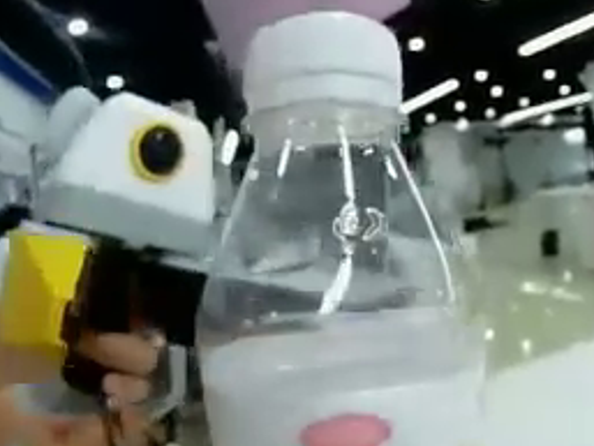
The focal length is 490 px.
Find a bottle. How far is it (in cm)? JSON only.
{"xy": [345, 361], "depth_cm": 7.8}
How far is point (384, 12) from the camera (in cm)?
56.1
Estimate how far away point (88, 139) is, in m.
0.17
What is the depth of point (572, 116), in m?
4.67
